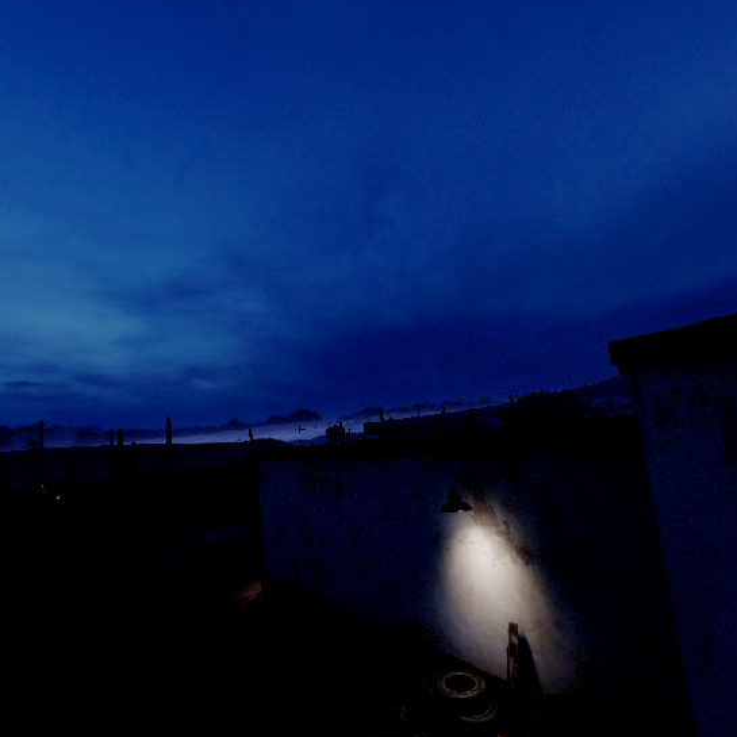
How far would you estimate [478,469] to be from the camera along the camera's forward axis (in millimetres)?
6596

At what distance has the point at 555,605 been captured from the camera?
18.4 ft

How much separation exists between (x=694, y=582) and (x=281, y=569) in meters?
10.4

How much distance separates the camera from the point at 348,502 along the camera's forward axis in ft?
30.2

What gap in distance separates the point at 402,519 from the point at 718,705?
520 centimetres

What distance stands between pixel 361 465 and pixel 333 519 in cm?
175

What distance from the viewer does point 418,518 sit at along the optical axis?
7568 mm

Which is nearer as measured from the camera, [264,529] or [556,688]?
[556,688]

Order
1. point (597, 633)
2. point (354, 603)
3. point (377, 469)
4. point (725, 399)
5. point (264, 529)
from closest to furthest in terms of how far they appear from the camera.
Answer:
point (725, 399), point (597, 633), point (377, 469), point (354, 603), point (264, 529)

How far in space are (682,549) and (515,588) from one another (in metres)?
3.36

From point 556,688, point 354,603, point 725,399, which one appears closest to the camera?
point 725,399

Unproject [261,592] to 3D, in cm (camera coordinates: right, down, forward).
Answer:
(-315, 664, 1253)

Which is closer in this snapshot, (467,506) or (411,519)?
(467,506)

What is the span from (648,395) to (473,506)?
3.80 metres

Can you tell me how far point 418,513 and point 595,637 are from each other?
3.07m

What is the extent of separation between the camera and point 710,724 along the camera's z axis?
307 centimetres

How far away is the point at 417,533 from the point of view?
7.59 m

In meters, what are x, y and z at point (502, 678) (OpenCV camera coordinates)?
(1.93, 4.48, 6.22)

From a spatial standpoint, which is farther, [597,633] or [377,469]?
[377,469]

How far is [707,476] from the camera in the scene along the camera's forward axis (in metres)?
3.11

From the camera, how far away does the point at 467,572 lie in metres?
6.73

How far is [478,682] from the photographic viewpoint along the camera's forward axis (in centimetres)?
599

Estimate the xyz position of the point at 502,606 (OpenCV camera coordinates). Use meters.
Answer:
(1.92, 3.45, 6.23)
